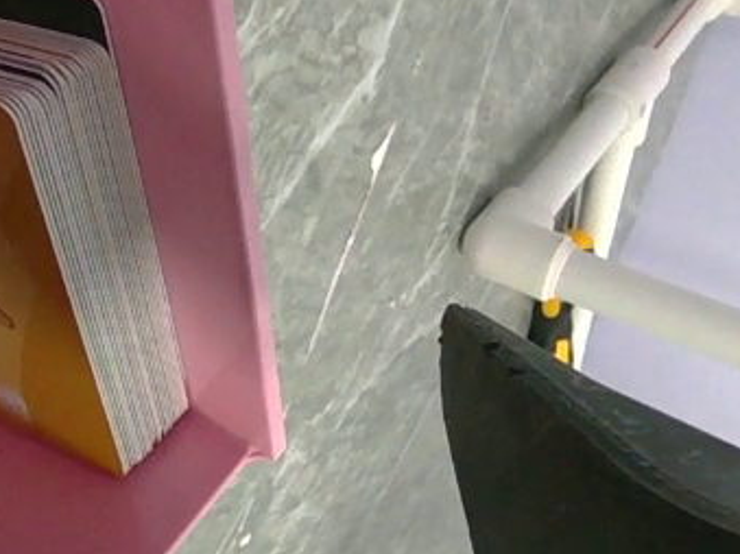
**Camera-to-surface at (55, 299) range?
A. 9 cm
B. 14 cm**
B.

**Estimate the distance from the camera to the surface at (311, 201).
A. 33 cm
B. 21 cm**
A.

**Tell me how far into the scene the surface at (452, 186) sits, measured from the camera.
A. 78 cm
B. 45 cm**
B.

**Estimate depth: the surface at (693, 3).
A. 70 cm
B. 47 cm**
A.

